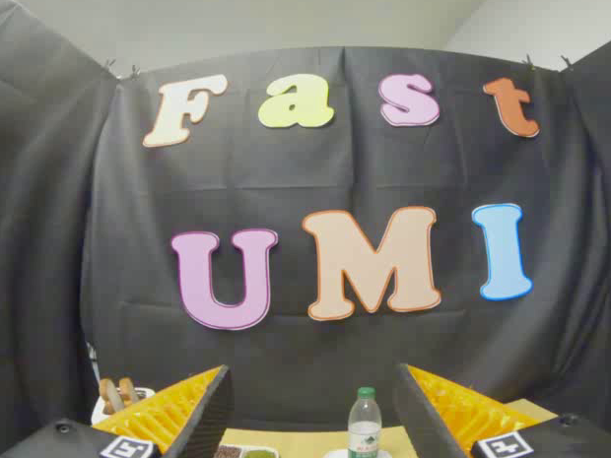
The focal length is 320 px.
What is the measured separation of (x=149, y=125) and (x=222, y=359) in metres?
0.85

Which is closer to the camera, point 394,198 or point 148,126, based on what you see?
point 394,198

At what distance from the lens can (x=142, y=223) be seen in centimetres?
84.0

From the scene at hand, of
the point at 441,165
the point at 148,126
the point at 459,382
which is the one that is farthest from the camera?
the point at 148,126

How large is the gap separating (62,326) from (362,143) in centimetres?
106.0

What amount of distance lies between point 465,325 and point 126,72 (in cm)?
175.5

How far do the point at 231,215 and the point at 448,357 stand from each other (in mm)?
717

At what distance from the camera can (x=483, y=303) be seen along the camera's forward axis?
74.1 cm

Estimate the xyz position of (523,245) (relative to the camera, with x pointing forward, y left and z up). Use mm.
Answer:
(758, -611, -47)

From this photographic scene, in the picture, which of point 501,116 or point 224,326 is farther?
point 501,116

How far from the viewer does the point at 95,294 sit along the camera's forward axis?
2.616 feet

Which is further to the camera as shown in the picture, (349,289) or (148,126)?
(148,126)

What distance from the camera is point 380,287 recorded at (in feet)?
2.53

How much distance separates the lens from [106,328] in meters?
0.77

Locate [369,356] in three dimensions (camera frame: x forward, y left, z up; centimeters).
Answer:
(73.2, -15.6, -36.1)

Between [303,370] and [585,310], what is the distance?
0.86 metres

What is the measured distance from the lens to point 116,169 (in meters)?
0.89

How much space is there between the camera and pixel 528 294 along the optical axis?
72.6cm

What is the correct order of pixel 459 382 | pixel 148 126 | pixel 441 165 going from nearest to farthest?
pixel 459 382, pixel 441 165, pixel 148 126

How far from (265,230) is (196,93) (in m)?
0.61

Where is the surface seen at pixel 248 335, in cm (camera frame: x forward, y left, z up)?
(75.9, 14.4, -30.3)

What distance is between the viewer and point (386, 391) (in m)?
0.71

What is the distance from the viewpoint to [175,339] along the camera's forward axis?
0.76m
